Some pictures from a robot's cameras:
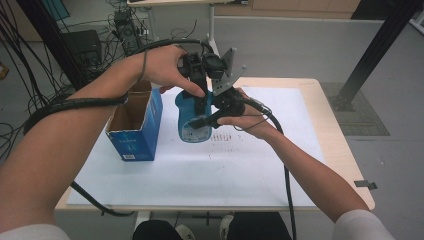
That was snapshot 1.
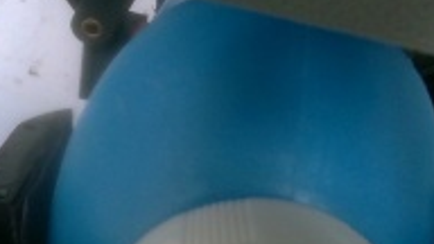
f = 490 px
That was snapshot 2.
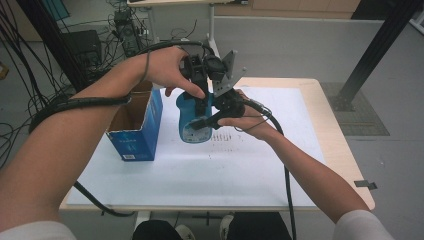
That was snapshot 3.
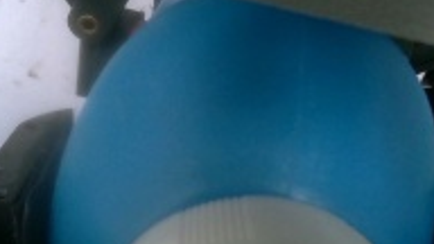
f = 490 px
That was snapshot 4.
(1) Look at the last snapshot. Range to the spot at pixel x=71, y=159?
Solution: Around 7.5 cm.
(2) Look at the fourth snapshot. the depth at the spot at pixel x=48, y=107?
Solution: Around 34.9 cm.
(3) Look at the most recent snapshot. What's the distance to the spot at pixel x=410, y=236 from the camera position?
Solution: Around 7.4 cm.
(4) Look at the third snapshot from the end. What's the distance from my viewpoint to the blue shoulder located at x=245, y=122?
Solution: Around 6.7 cm.
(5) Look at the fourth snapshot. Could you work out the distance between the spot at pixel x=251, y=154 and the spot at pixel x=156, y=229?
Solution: Around 1.6 cm.
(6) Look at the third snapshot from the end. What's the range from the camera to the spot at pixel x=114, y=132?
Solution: Around 7.1 cm.
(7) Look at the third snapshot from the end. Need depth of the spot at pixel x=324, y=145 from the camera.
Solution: Around 6.8 cm.
